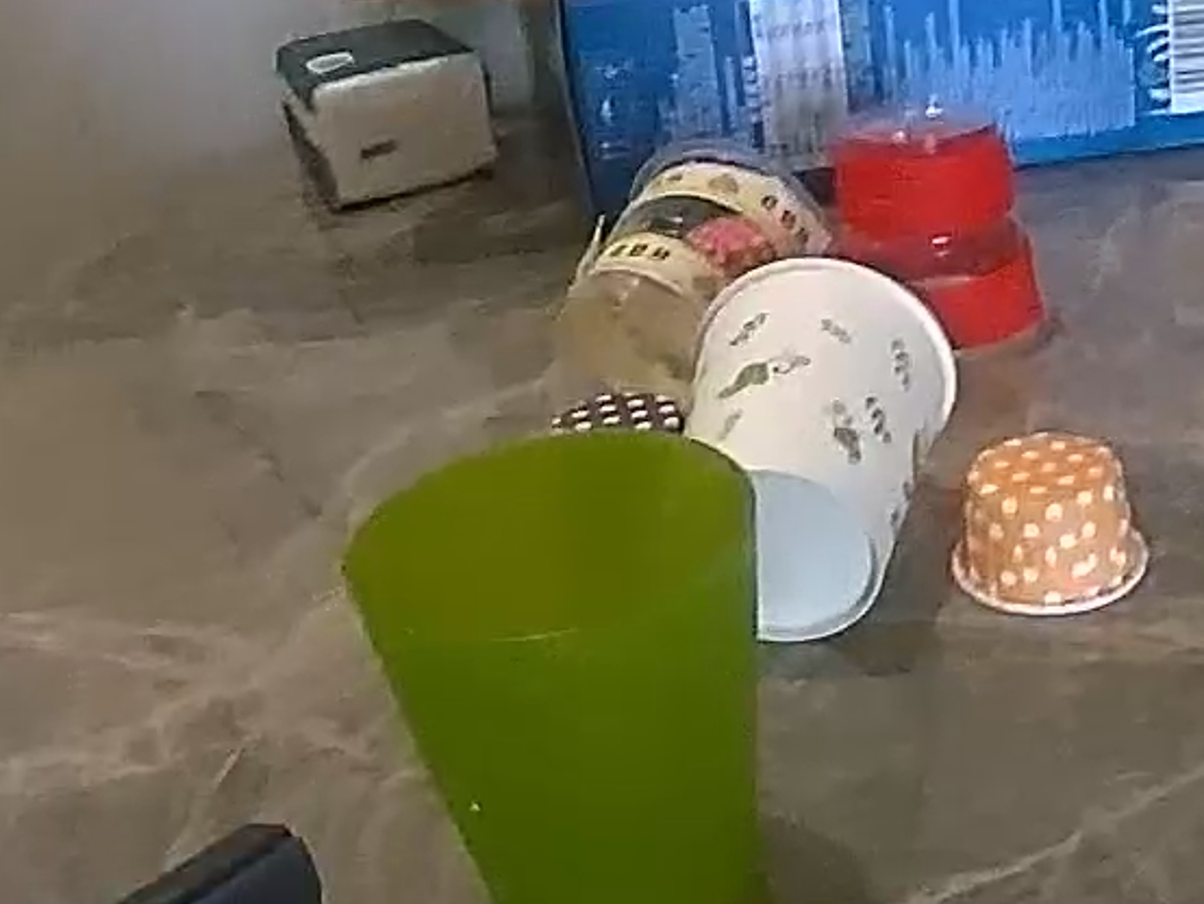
- After turning this image a quarter turn clockwise, is the orange dotted cup at <1055, 546> below or above the white printed paper cup at <826, 370>?
[A] above
[B] below
- B
- Dragging a cursor across the photo from the right edge to the left edge, which would it pass first, the green plastic cup at <620, 624> or the white printed paper cup at <826, 370>?
[A] the green plastic cup
[B] the white printed paper cup
- B
- With x increasing to the right across the image, is the x-coordinate of the orange dotted cup at <1055, 546> less than that of the green plastic cup at <620, 624>?
[A] yes
[B] no
- B
- Which has less clearance from the photo's top edge, the white printed paper cup at <826, 370> or the green plastic cup at <620, 624>?
[A] the white printed paper cup
[B] the green plastic cup
- A
- If you pan a magnifier upward starting at the photo's bottom edge, which of the orange dotted cup at <1055, 546> or the white printed paper cup at <826, 370> does it pass over first?
[A] the white printed paper cup
[B] the orange dotted cup
- B
